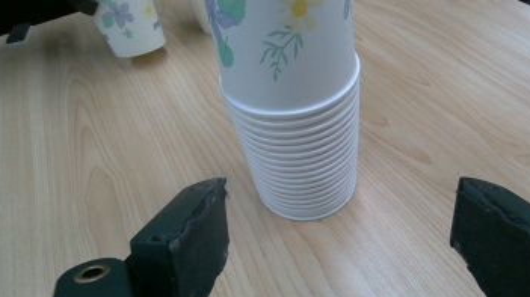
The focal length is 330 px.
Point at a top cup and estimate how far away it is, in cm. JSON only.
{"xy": [284, 39], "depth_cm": 12.3}
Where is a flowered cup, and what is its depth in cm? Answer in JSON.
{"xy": [126, 18], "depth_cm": 31.4}
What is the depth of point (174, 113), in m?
0.30
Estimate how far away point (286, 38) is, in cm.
12.3
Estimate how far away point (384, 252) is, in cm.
20.3
